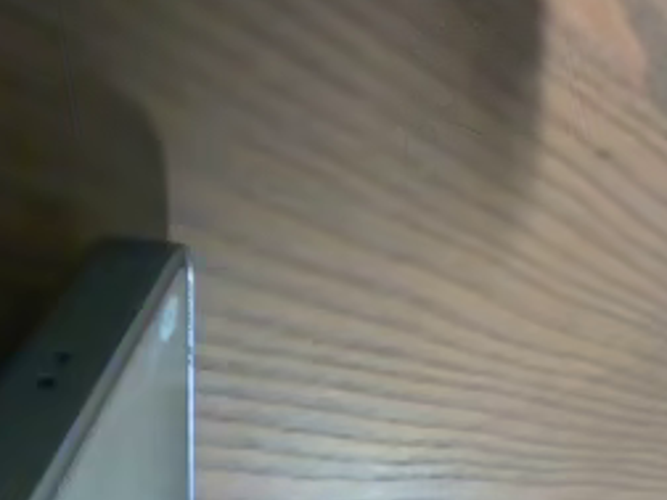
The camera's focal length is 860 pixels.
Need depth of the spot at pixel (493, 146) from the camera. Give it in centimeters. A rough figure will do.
12 centimeters

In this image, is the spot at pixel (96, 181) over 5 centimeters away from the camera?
Yes

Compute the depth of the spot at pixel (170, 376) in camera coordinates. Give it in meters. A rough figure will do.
0.08 meters

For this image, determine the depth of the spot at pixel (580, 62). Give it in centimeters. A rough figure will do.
12 centimeters

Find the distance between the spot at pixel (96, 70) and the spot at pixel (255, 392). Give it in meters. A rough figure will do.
0.05 meters

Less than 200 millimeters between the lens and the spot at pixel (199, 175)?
Yes

